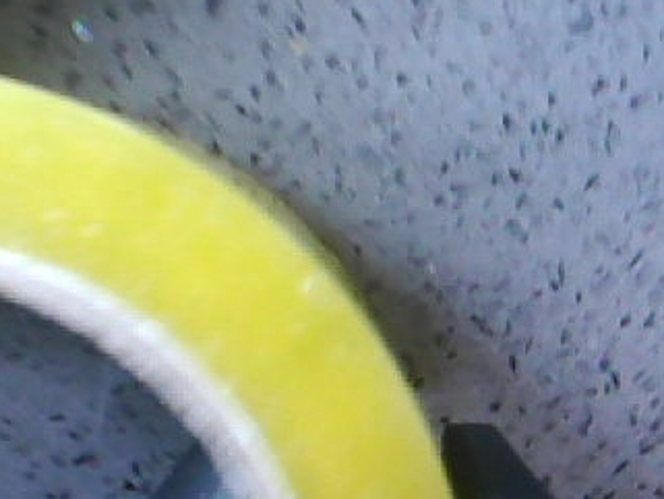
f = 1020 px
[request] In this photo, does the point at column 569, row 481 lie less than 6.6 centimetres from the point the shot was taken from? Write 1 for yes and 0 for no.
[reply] 0
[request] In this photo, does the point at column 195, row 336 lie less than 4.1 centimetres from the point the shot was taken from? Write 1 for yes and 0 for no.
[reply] 0
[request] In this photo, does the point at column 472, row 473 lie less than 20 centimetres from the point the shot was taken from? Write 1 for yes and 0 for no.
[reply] 1
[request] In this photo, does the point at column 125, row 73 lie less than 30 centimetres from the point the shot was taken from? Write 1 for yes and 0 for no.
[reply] 1
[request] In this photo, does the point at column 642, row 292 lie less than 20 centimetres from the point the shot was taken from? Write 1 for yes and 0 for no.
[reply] 1
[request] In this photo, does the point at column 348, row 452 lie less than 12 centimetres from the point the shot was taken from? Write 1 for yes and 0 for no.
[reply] 1
